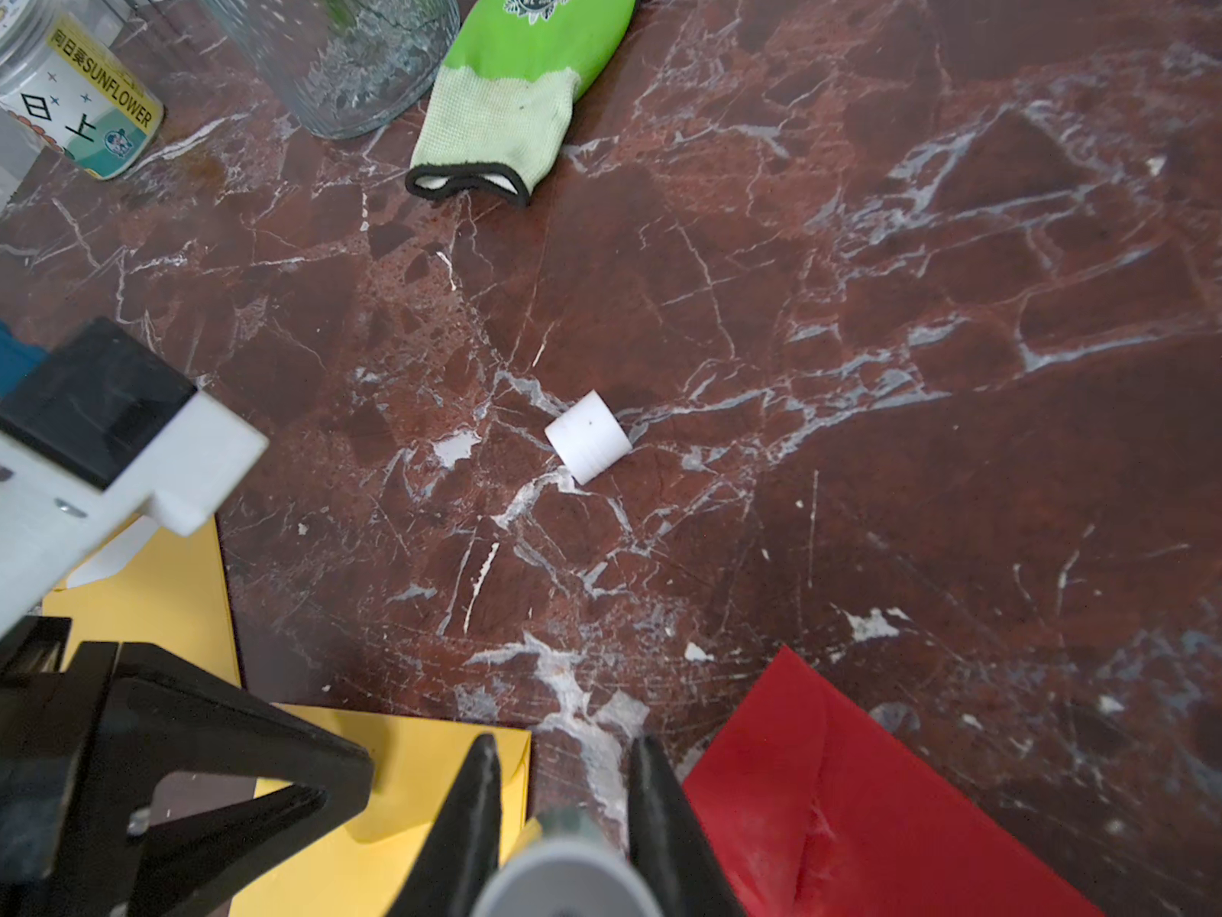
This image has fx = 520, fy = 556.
Q1. Would the small white plastic cap at [586, 434] go between two walls 1.6 inches apart? True or false?
A1. True

Q2. what is distance of the red envelope at [840, 829] to the camera
Give it in inches. No need to be exact.
A2. 5

Q3. How far away does the small white plastic cap at [586, 434] sit from the point where this was shot in inches? No need to be exact.
A3. 7

Q4. From this vantage point, how far off is the yellow paper envelope at [346, 873] in inches? No need to be exact.
A4. 7

